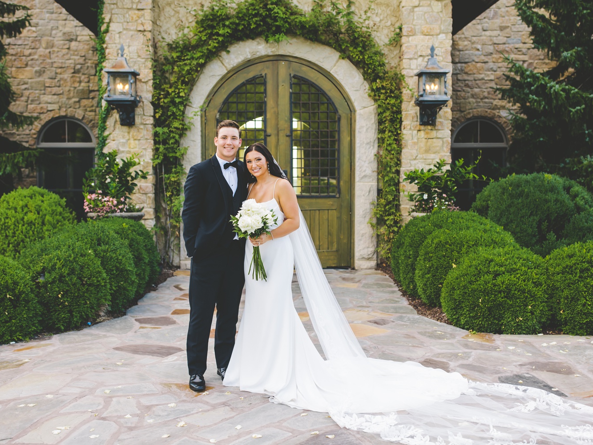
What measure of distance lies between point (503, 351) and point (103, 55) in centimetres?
678

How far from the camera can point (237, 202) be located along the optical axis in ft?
11.6

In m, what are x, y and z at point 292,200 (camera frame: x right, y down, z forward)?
(-0.03, -0.16, 3.56)

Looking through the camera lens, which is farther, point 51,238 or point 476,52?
point 476,52

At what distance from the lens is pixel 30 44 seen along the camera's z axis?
30.6 feet

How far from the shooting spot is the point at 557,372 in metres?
3.77

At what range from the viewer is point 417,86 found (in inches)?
307

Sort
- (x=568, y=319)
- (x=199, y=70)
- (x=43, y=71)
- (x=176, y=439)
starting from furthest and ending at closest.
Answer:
1. (x=43, y=71)
2. (x=199, y=70)
3. (x=568, y=319)
4. (x=176, y=439)

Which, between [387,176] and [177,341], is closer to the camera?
[177,341]

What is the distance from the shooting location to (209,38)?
25.6 feet

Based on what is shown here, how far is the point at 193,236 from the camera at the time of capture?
11.1ft

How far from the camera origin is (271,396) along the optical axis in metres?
3.33

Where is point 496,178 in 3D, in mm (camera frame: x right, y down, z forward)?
(3764, -824, 9465)

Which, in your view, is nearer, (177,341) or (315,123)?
(177,341)

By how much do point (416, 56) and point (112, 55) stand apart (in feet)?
15.2

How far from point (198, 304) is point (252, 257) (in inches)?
19.0

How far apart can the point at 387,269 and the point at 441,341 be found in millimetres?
3512

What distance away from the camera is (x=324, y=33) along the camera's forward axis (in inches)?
313

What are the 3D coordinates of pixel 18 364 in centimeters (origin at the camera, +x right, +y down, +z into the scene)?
(-216, 110, 390)

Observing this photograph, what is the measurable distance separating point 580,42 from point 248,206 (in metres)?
7.24

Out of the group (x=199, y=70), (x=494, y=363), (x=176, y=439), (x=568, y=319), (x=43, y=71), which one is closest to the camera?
(x=176, y=439)

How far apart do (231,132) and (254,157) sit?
23cm

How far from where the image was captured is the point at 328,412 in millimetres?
3038
